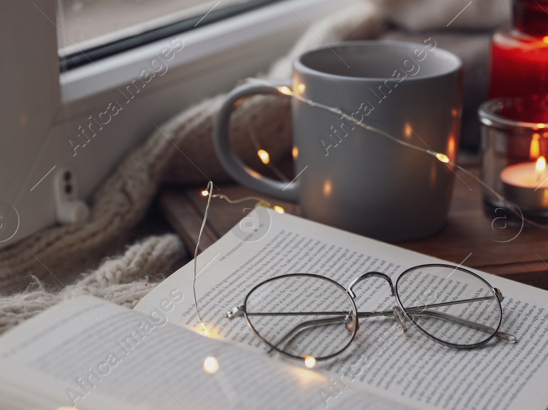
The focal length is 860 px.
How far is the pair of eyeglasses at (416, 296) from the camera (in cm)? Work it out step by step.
Opposite edges: (229, 318), (502, 300)
Physical size ≈ 17.1 cm
Size in the image = √((502 − 229)² + (318 − 300)²) = 274 px
Distance from the camera = focal length × physical size ÷ size in the image = 860 × 17.1 ÷ 274 = 53.7 cm
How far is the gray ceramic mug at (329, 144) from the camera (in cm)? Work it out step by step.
Opposite edges: (212, 136), (459, 136)
Physical size ≈ 17.9 cm
Size in the image = 459 − 212 = 247 px
Distance from the camera = focal length × physical size ÷ size in the image = 860 × 17.9 ÷ 247 = 62.3 cm
